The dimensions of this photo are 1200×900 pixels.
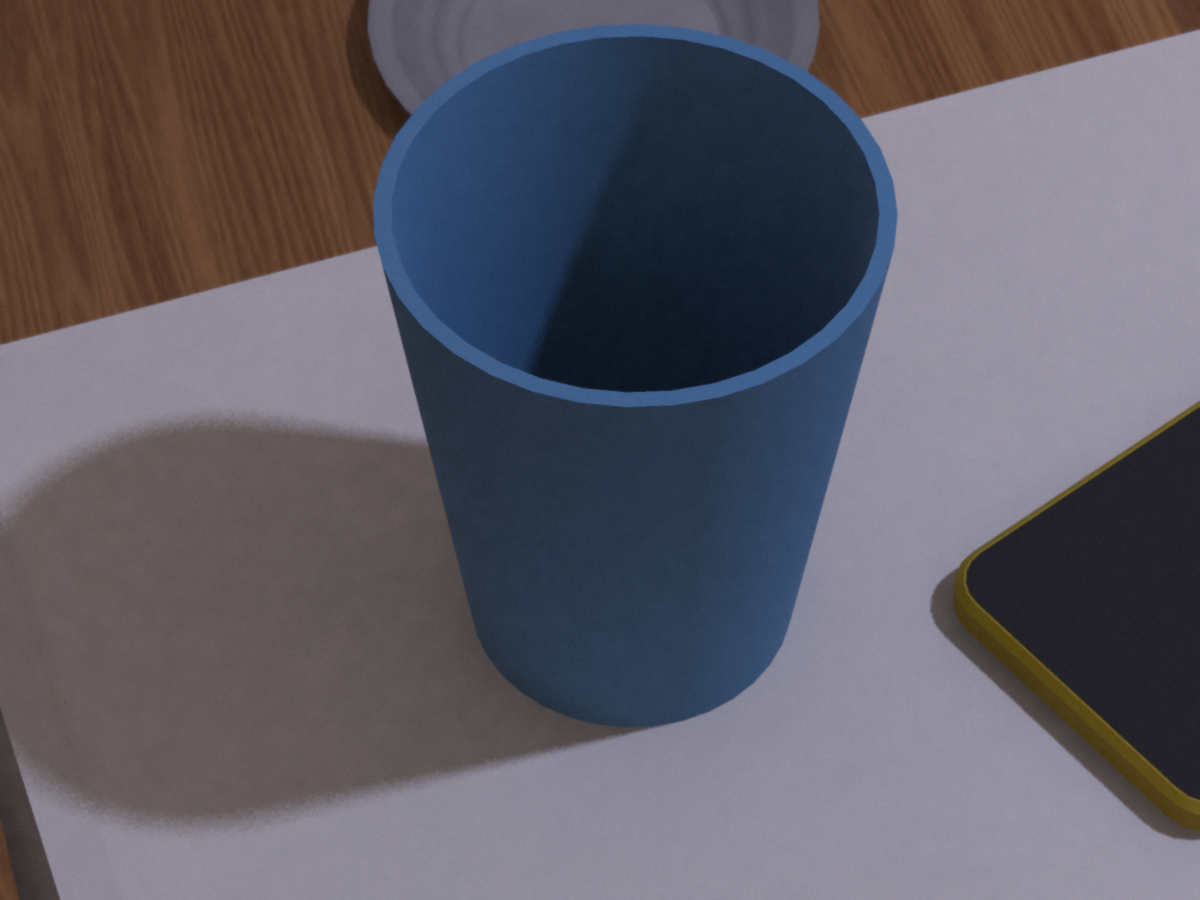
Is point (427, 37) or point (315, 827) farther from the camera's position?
point (427, 37)

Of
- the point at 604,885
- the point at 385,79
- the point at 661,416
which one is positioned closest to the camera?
the point at 661,416

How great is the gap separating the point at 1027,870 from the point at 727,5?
868mm

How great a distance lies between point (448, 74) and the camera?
1.435 meters

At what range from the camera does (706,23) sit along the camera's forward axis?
4.792 ft

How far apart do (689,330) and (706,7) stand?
823 millimetres

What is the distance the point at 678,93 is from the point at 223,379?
0.426 feet

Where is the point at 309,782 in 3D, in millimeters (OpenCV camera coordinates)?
(-52, 60, 646)

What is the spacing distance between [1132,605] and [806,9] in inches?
31.94

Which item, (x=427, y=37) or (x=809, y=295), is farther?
(x=427, y=37)

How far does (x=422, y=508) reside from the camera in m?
0.686

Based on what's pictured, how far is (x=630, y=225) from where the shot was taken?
0.645 m

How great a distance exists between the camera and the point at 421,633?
0.667 m

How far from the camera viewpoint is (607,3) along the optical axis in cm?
146.8

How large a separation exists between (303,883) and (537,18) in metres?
0.868

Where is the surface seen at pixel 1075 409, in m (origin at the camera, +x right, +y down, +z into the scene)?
(0.093, -0.008, 0.701)

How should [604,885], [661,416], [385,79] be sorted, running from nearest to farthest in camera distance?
[661,416]
[604,885]
[385,79]

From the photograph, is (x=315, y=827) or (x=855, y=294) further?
(x=315, y=827)

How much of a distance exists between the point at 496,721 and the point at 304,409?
0.084 meters

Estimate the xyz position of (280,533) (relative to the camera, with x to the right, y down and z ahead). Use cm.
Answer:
(-6.1, 1.6, 68.2)

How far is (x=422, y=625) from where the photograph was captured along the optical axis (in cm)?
66.8

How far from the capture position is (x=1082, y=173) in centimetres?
74.2

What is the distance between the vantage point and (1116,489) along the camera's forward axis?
2.224 ft
